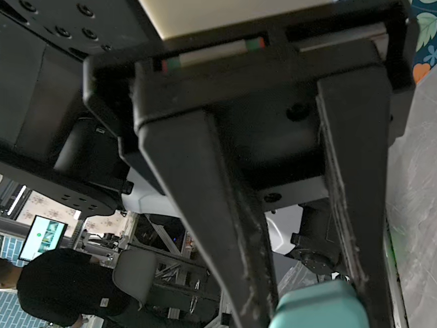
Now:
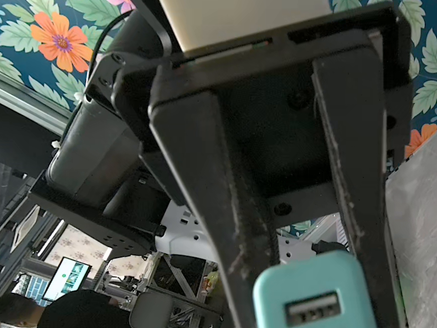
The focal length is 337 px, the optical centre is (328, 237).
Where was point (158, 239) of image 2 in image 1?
[125, 197]
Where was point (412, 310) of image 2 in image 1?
[404, 266]
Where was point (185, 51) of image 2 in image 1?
moved
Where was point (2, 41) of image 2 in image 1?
out of view
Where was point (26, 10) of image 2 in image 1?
out of view
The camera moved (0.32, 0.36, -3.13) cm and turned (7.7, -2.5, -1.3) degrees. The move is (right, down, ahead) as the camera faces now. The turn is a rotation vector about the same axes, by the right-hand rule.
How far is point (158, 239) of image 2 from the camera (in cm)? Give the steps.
Same point in image 1: (125, 197)
Lens distortion: small
Corrected for the turn = (125, 197) rotated by (-7.7, 2.5, 1.3) degrees = (146, 239)
Parallax in x = 146 - 158 = -12 px
Pixels from centre = 146 - 328 = -182 px
Depth = (focal length × move right - pixels from centre × move ahead) / parallax = (337 × 0.32 - (-182) × (-3.13)) / (-12) = (107.84 - 569.66) / (-12) = -461.82 / (-12) = 38.5 cm
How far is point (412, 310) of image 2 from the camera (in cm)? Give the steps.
Same point in image 1: (404, 266)
Lens distortion: small
Corrected for the turn = (404, 266) rotated by (-7.7, 2.5, 1.3) degrees = (420, 315)
Parallax in x = 420 - 412 = 8 px, too small to triangulate
Estimated depth ≈ 49.6 cm
